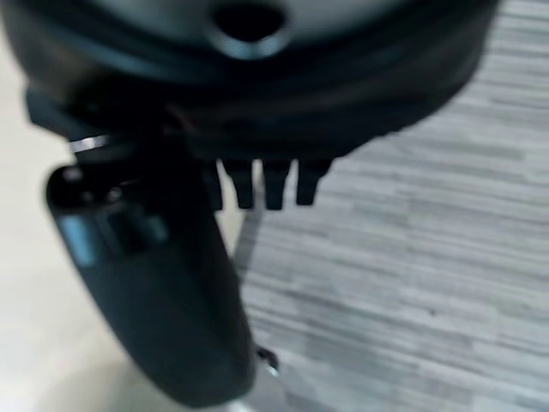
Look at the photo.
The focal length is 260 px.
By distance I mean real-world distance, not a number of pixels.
The vector from the spot at (329, 144) to the spot at (353, 28) has a length of 2.7 cm.
From where the picture was taken, the spot at (210, 307) is about 6.9 cm away.
Looking through the camera, the spot at (9, 15) is about 4.1 cm away.
In this image, the depth of the spot at (147, 368) is roughly 7.1 cm.
Looking through the camera, the spot at (353, 28) is about 4.1 cm away.
The distance from the camera to the spot at (85, 12) comes out to 4.0 cm.
The depth at the spot at (70, 217) is 5.4 cm.
